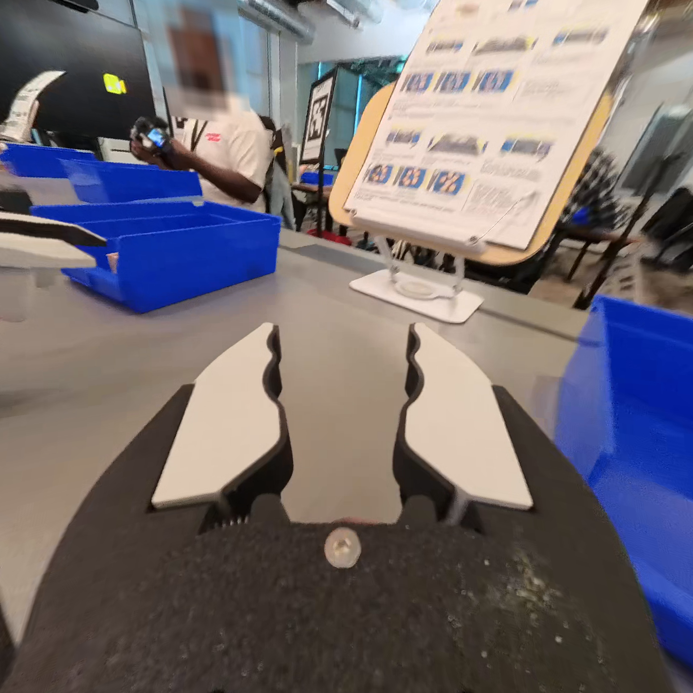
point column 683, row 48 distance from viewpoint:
3689 mm
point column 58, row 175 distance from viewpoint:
1238 mm
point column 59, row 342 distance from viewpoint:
315 mm
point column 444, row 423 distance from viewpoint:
78 mm
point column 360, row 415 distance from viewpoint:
271 mm
